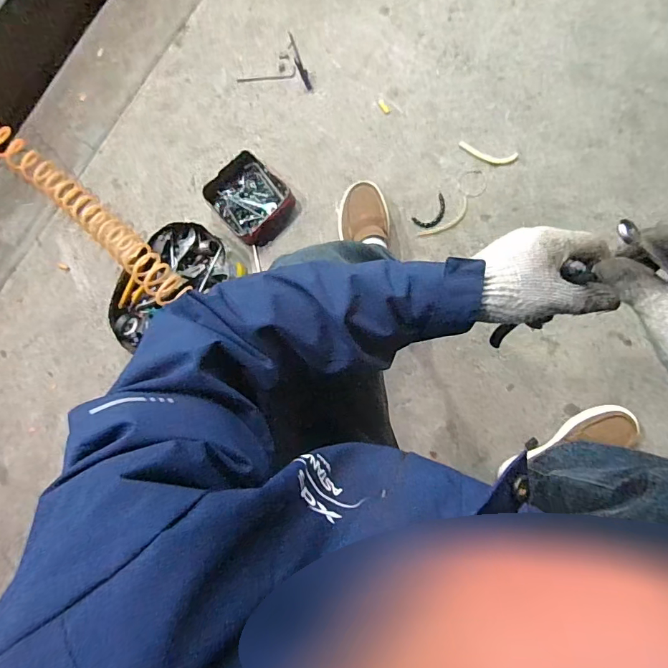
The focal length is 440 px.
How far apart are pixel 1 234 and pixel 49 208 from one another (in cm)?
16.8

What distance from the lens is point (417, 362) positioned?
916 millimetres

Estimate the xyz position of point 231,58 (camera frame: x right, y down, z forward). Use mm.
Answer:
(-239, -640, 1025)

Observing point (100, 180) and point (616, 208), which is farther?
point (100, 180)

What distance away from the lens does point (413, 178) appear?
96.0cm

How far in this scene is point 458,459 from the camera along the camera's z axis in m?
0.888

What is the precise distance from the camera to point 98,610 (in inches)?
6.91

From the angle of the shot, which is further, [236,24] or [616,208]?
[236,24]

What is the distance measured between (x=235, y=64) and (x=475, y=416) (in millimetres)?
952

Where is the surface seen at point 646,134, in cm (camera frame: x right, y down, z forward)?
(63.1, -40.3, 89.2)

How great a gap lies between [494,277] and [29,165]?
1.120 m

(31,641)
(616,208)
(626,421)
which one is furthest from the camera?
(616,208)

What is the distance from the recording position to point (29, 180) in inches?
40.52

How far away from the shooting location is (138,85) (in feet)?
3.529

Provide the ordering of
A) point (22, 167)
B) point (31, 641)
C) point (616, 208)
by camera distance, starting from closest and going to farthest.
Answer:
point (31, 641) < point (616, 208) < point (22, 167)

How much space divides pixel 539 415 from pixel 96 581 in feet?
2.838

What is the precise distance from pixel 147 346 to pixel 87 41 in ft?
3.984

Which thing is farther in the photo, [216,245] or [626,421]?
[216,245]

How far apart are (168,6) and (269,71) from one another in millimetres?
324

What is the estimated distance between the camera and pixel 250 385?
13.37 inches

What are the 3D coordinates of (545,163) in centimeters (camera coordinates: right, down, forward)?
(43.9, -35.5, 91.8)

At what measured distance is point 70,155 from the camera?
42.14 inches

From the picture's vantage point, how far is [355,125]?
0.981 m
